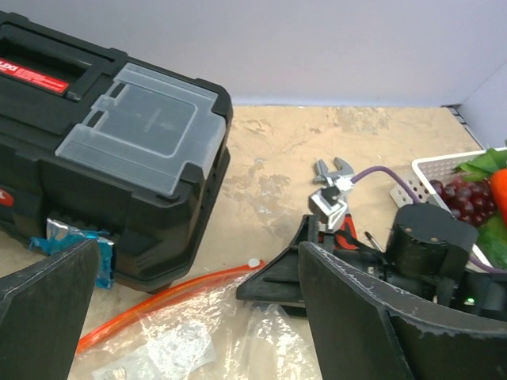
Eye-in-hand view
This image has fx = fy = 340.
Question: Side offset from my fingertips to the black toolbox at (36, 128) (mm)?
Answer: Left by 144 millimetres.

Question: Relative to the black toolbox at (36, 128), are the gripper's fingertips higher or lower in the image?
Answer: Lower.

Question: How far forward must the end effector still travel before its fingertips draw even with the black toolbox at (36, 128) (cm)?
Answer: 15.1 centimetres.

